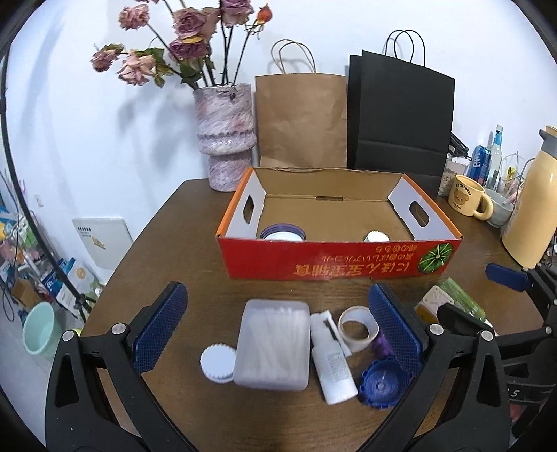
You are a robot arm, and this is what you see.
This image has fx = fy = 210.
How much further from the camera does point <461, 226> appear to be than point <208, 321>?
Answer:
approx. 13.3 cm
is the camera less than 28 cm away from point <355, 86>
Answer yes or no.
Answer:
no
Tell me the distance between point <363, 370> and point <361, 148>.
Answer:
approx. 39.7 cm
